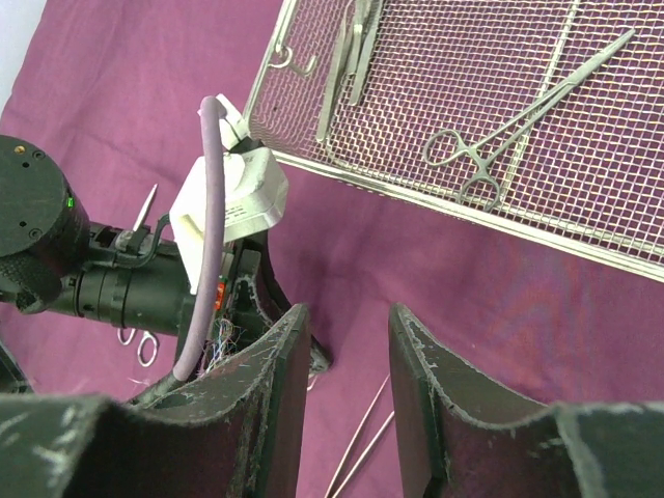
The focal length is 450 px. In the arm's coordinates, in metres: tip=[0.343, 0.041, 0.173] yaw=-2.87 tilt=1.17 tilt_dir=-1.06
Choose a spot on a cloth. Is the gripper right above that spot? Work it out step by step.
Cloth: pixel (582, 332)
Where the gripper would land: (474, 335)
Gap right in the picture ≈ 0.062 m
Gap up in the picture ≈ 0.000 m
Picture right, in the arm's axes = (cos(yaw), sin(yaw)) = (cos(-2.87), sin(-2.87)) = (-0.963, -0.268)
Picture up, in the arm's axes = (-sin(yaw), cos(yaw)) = (0.268, -0.963)
Move = gap right × picture right + gap up × picture up = 0.062 × (-0.963, -0.268) + 0.000 × (0.268, -0.963) = (-0.060, -0.017) m
New position = tip + move = (0.343, 0.041) + (-0.060, -0.017) = (0.283, 0.024) m
Length of the move = √((-0.060)² + (-0.017)²) = 0.062 m
Lined up (within 0.02 m)? 0.062 ≥ 0.02, so no
